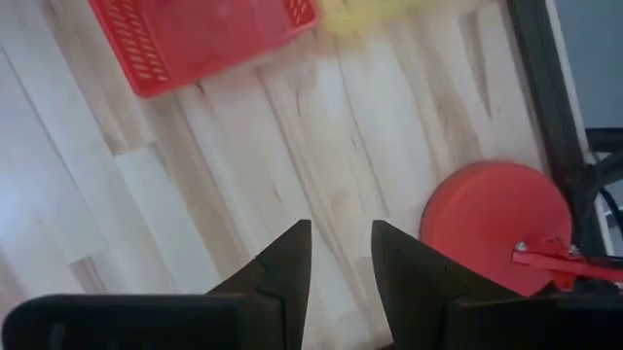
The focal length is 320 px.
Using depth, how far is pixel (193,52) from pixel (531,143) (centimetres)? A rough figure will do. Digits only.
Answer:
34
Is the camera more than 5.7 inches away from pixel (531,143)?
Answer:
Yes.
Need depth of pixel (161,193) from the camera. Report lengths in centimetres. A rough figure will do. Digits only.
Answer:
30
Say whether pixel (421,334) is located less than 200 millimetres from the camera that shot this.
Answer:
Yes.
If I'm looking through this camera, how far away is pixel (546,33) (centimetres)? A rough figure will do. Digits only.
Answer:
29
